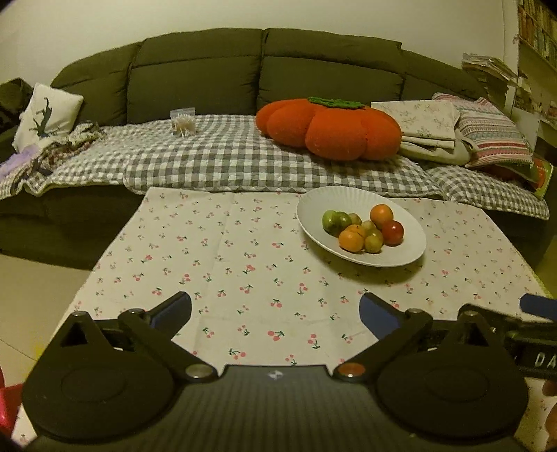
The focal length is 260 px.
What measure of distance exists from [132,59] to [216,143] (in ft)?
2.714

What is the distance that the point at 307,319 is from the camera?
281 mm

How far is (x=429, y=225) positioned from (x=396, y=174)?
0.152m

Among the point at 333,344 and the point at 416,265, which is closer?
the point at 333,344

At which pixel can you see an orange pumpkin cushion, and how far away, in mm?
(331,129), 482 mm

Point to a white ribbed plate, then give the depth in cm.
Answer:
(411, 249), 34.7 cm

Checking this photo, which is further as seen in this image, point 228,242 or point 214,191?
point 214,191

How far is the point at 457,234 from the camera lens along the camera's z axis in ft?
1.416

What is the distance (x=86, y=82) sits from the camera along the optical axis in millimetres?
811

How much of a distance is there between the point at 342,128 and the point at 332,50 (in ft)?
2.079

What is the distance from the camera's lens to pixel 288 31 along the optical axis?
0.863 meters

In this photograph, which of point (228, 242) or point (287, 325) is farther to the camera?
point (228, 242)

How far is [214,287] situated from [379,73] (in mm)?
1007

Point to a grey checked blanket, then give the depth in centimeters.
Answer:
[223,156], 51.9 centimeters

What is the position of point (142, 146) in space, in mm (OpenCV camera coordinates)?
(-330, -216, 560)

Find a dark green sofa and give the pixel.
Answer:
[195, 80]

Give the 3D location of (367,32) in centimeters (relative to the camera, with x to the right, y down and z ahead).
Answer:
(43.9, -95.8, 90.1)

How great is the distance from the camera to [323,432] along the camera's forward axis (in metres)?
0.039

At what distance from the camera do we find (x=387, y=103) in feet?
2.567

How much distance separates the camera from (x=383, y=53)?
812mm

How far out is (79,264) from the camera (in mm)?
680

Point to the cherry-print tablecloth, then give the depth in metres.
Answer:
(226,264), 0.350 metres
